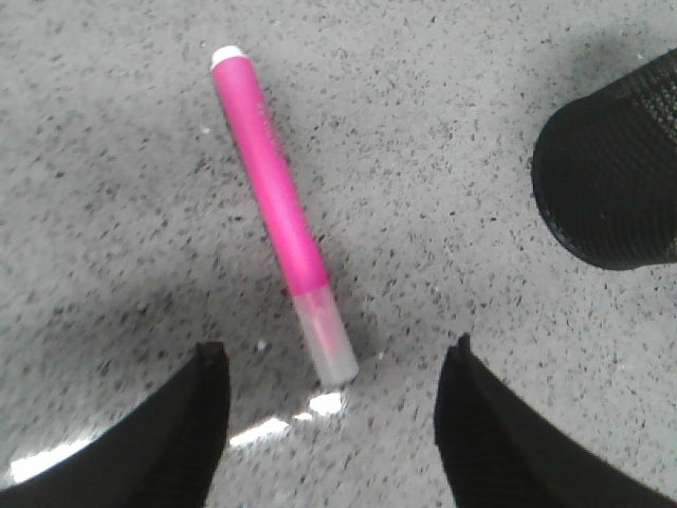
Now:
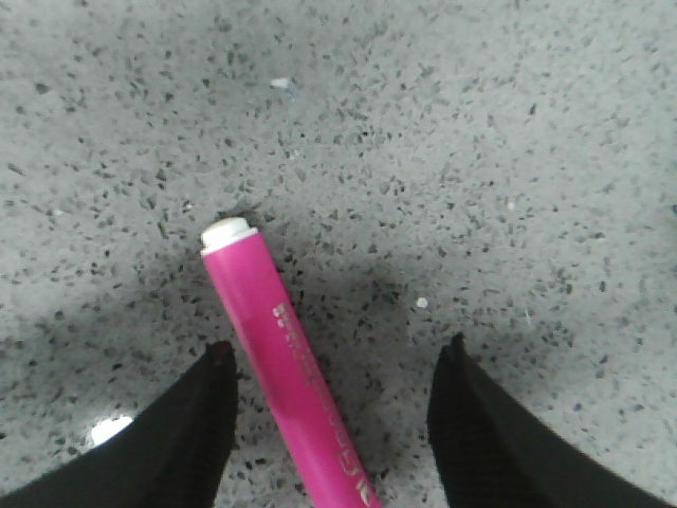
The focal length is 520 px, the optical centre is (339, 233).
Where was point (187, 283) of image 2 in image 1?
[198, 93]
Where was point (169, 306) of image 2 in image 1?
[185, 107]
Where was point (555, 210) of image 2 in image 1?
[445, 85]
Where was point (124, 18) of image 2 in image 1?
out of view
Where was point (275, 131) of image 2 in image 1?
[264, 6]
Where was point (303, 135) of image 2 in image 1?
[282, 11]
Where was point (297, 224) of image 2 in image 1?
[274, 67]
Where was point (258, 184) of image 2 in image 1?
[250, 37]
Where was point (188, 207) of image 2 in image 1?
[203, 45]
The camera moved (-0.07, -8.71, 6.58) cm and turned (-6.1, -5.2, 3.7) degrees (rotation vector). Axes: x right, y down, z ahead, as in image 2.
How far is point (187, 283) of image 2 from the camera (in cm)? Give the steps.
In image 1: (198, 93)
Lens distortion: small
Without the rotation = (198, 93) rotated by (6.1, 5.2, -3.7) degrees = (233, 44)
Shift in y = 44 - 283 = -239 px
Pixels from centre = 44 - 233 = -189 px
Depth = (focal length · move down - pixels from centre · move ahead) / shift = (520 · (-8.71) - (-189) · 6.58) / (-239) = (-4529.2 - (-1243.62)) / (-239) = -3285.58 / (-239) = 13.7 cm
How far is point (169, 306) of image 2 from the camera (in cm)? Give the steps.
In image 1: (185, 107)
Lens distortion: small
Without the rotation = (185, 107) rotated by (6.1, 5.2, -3.7) degrees = (222, 59)
Shift in y = 59 - 306 = -247 px
Pixels from centre = 59 - 233 = -174 px
Depth = (focal length · move down - pixels from centre · move ahead) / shift = (520 · (-8.71) - (-174) · 6.58) / (-247) = (-4529.2 - (-1144.92)) / (-247) = -3384.28 / (-247) = 13.7 cm
